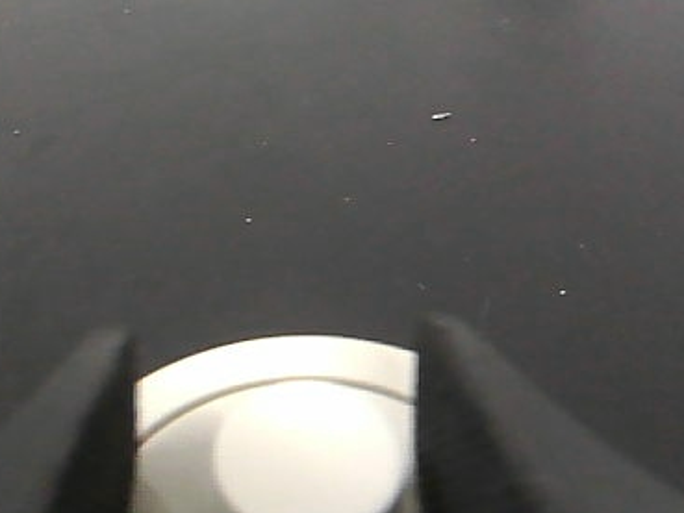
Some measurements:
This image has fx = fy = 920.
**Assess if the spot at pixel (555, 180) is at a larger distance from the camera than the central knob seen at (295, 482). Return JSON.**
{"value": true}

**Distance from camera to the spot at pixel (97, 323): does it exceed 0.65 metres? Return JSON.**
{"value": false}

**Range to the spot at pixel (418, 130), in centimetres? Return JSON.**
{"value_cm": 36.4}

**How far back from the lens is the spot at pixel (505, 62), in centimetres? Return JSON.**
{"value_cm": 41.0}

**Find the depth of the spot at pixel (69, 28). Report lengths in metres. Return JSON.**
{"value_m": 0.451}

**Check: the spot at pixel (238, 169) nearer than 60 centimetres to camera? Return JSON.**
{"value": true}

